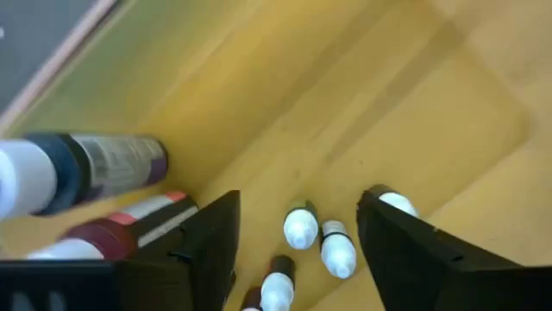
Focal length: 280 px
Relative to the gripper's fingertips, the white cap located at (24,179) is positioned 9.8 centimetres to the left, 1.6 centimetres up and 1.0 centimetres back.
